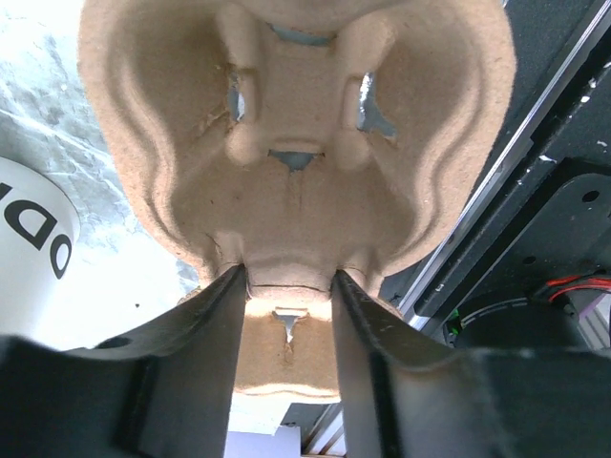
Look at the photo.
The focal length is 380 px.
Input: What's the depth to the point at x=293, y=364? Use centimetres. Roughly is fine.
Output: 17 cm
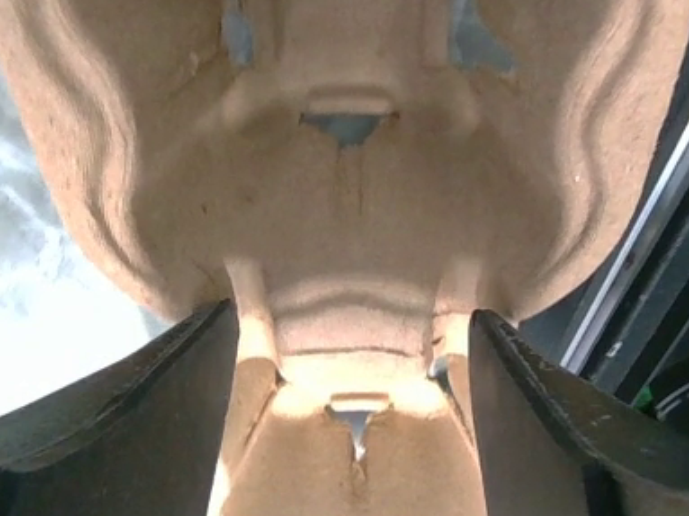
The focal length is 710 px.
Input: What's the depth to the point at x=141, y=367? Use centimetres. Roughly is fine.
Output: 11 cm
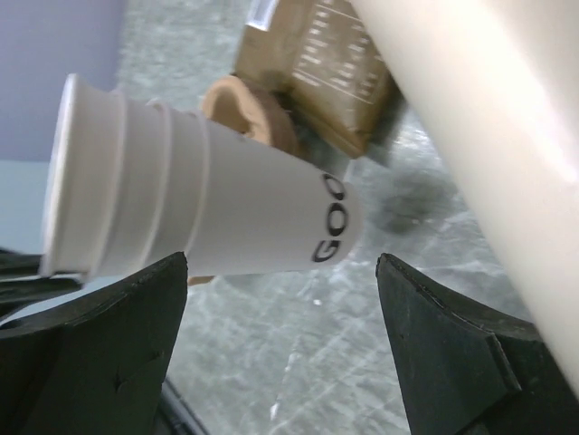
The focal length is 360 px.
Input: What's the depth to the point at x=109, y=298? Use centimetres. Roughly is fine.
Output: 9 cm
